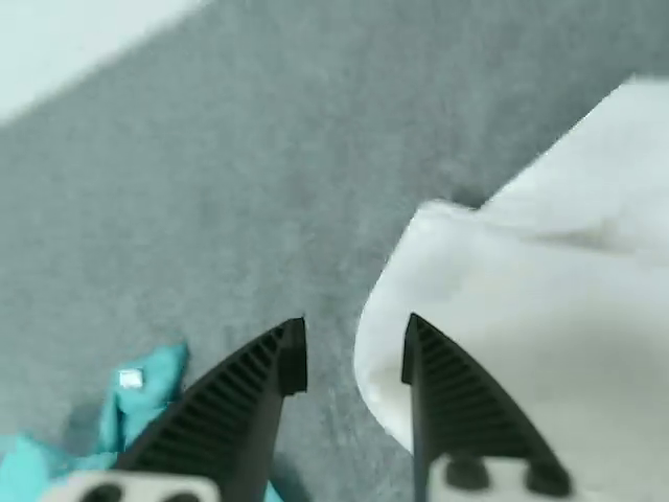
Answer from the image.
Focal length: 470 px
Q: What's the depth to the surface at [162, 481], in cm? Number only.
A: 7.5
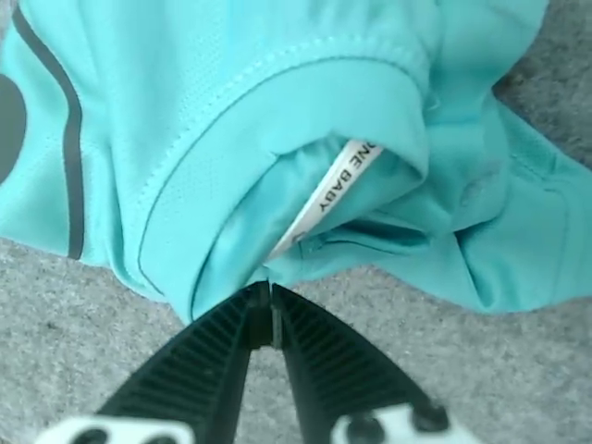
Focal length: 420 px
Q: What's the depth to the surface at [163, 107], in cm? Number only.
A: 10.8
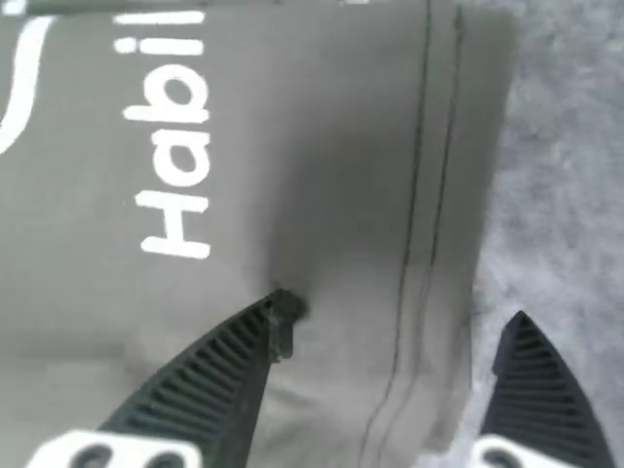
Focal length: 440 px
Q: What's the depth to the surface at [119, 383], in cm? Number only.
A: 15.2
